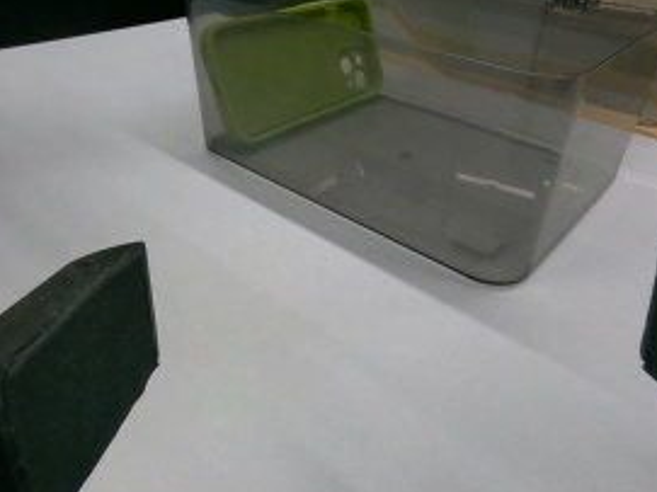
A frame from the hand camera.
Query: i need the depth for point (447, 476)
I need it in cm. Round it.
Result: It's 16 centimeters away.
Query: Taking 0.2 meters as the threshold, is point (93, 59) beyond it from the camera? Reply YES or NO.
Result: YES.
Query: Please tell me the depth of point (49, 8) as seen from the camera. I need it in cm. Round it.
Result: Maybe 102 centimeters.
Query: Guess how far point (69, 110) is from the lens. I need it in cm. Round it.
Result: Roughly 39 centimeters.
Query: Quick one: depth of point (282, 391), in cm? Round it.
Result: It's about 19 centimeters away.
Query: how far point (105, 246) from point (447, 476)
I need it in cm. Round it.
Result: It's about 19 centimeters.
